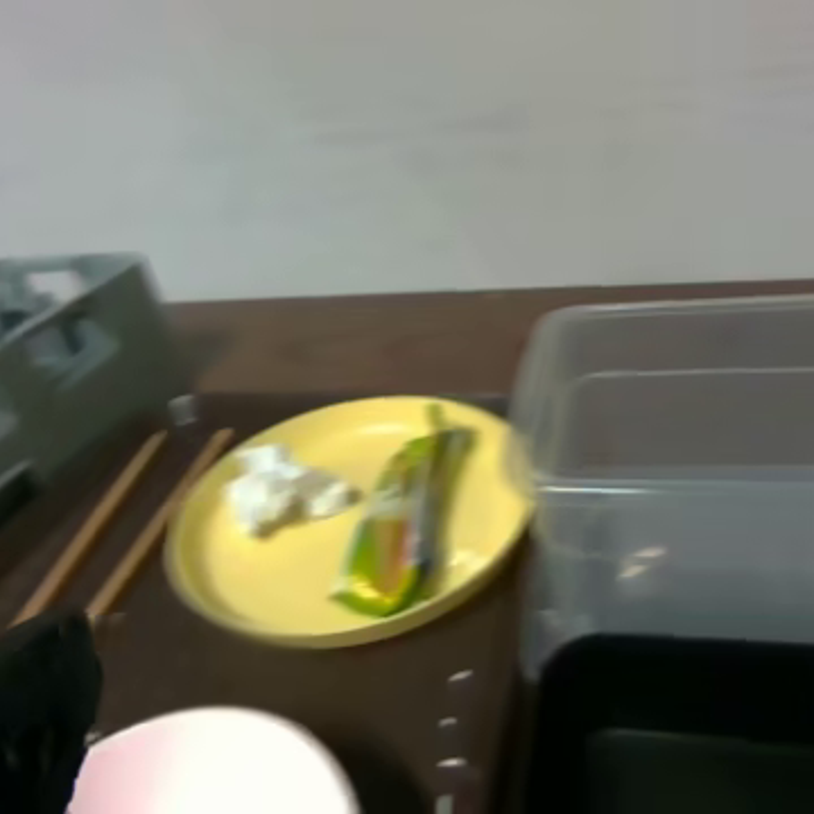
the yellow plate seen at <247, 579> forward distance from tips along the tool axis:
8 inches
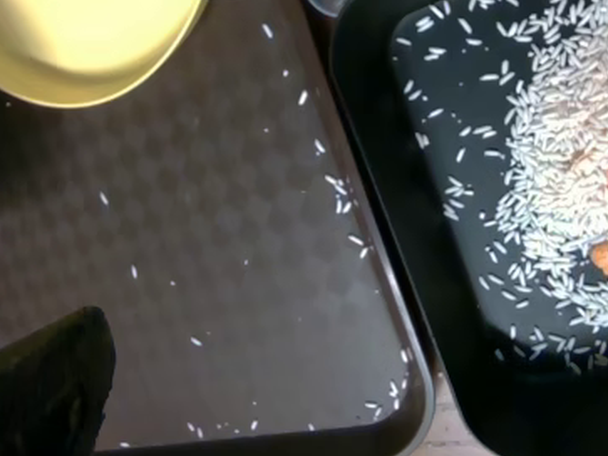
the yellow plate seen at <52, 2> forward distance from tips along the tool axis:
8 inches
